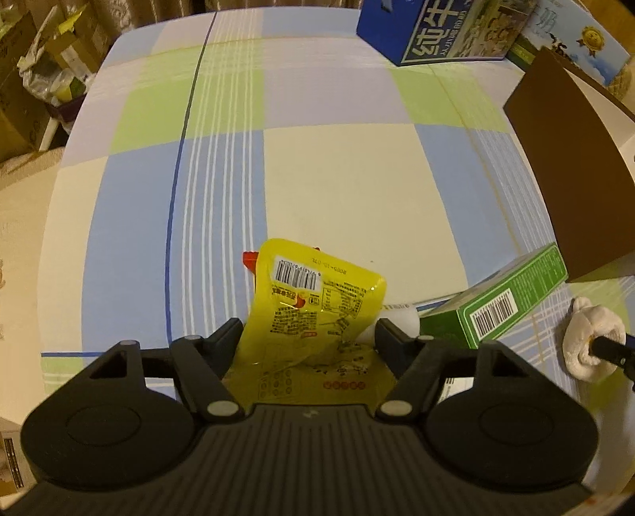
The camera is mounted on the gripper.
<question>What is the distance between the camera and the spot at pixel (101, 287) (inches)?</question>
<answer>I'd estimate 7.0 inches.</answer>
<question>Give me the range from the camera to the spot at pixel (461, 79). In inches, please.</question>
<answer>12.4 inches, roughly.</answer>
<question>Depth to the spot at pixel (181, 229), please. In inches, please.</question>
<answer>Maybe 8.0 inches.</answer>
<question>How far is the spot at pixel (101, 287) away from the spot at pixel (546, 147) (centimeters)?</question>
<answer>It's about 44.9 centimeters.</answer>
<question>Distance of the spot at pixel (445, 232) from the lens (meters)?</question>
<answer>About 0.224 meters from the camera.</answer>
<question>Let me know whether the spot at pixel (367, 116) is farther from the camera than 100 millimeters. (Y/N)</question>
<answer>Y</answer>
